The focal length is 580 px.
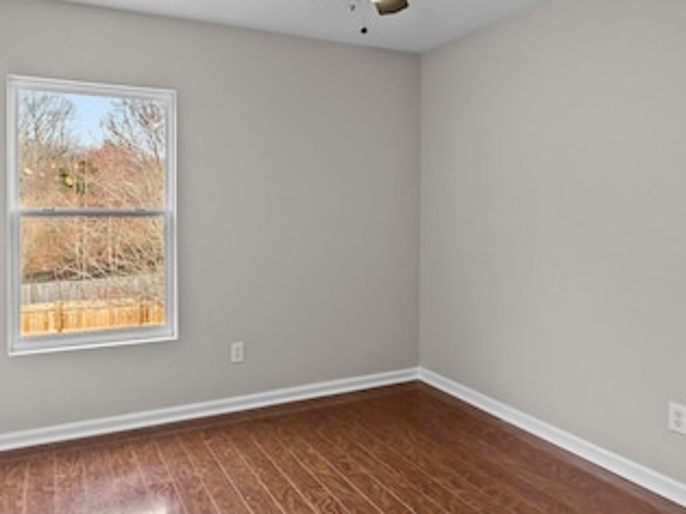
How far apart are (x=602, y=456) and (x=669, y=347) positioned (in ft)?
2.34

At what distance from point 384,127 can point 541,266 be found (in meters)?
1.53

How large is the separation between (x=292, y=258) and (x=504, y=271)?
1381 mm

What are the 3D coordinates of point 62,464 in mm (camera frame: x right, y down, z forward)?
(-1460, 1062, 3021)

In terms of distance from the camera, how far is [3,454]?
3.12 m

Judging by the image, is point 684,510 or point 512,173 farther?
point 512,173

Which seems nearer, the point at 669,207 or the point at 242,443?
the point at 669,207

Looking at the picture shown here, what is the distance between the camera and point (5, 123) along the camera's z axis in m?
3.03

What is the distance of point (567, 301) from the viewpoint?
3.32 metres

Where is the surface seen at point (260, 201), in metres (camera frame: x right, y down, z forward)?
(-0.56, -0.38, 3.81)

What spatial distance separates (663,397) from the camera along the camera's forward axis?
113 inches

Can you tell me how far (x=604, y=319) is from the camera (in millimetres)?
3118

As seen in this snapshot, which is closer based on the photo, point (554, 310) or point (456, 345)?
point (554, 310)

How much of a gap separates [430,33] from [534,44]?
749 millimetres

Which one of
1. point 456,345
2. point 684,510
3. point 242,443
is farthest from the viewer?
point 456,345

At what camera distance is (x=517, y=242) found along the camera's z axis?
143 inches

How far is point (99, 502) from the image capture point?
2665 millimetres

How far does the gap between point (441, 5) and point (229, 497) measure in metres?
2.85

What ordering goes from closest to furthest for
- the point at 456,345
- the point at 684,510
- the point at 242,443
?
the point at 684,510 < the point at 242,443 < the point at 456,345

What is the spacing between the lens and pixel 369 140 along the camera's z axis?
4.19m

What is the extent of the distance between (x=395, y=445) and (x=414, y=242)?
5.34 ft

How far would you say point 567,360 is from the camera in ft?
11.0

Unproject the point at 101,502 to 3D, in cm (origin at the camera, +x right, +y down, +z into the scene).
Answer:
(-110, 110, 267)
